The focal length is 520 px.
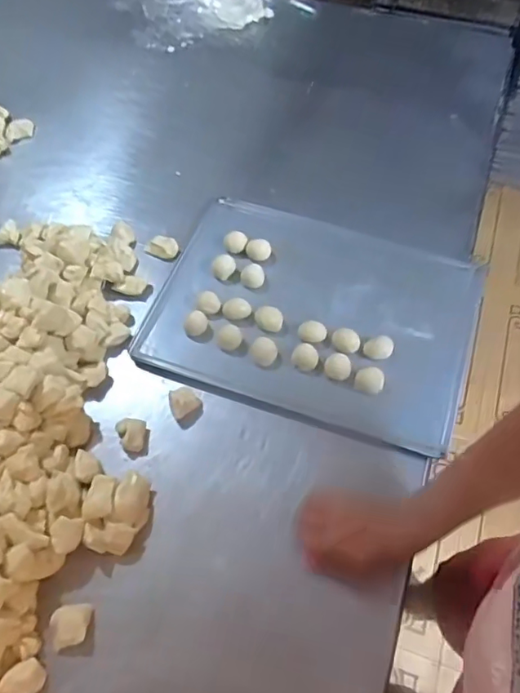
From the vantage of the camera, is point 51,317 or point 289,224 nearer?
point 51,317

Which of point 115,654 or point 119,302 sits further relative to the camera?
point 119,302

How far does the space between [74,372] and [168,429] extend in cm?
15.0

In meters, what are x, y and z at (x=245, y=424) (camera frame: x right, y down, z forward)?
(-0.020, 0.105, 0.706)

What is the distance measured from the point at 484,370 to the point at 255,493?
48.72 inches

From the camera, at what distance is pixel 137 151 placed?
1.032 m

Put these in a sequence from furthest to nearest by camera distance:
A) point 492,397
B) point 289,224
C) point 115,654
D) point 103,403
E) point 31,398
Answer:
1. point 492,397
2. point 289,224
3. point 103,403
4. point 31,398
5. point 115,654

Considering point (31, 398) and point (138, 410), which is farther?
point (138, 410)

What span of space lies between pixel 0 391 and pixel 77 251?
26.0 centimetres

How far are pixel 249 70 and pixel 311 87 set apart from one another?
0.180 metres

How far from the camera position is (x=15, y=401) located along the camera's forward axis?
0.636m

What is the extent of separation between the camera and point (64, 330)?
0.719 metres

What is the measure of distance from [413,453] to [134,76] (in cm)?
98.6

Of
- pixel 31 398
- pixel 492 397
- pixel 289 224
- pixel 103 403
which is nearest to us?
pixel 31 398

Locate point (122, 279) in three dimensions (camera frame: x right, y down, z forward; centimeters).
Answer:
(-21.4, -10.4, 81.3)

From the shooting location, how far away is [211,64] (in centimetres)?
115.6

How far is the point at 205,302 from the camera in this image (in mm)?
780

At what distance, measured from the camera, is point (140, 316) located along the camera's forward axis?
0.803 m

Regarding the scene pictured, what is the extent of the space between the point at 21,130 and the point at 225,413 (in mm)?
712

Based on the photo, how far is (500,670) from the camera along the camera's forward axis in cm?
43.7

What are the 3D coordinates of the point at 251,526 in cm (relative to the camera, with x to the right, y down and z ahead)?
(-1.1, 23.5, 67.7)

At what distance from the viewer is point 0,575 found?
1.811 feet

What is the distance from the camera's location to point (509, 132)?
196.4cm
